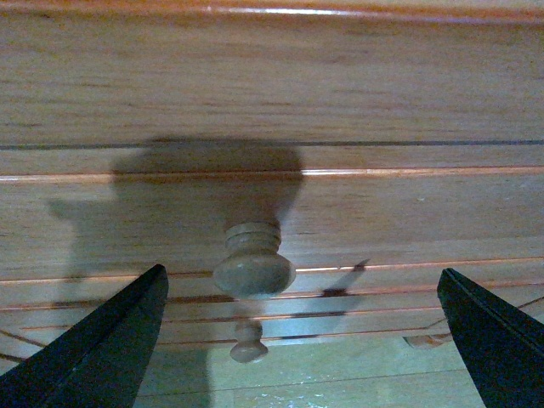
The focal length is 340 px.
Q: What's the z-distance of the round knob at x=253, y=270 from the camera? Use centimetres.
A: 8.9 cm
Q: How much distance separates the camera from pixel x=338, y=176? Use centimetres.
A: 8.1 cm
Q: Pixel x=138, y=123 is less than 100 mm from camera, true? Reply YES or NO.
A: YES
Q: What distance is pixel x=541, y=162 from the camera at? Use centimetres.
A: 8.2 cm
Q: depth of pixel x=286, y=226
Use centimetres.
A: 10.0 cm
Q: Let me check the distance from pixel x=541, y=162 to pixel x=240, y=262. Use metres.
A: 0.078 m
